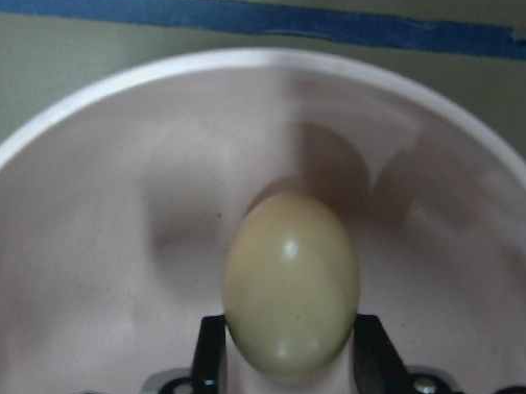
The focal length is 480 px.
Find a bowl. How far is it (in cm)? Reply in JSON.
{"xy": [71, 275], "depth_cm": 14.9}
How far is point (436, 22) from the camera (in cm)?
15.4
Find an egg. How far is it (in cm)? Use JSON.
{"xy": [291, 285], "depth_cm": 13.8}
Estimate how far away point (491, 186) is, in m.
0.10
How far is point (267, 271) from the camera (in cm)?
13.9
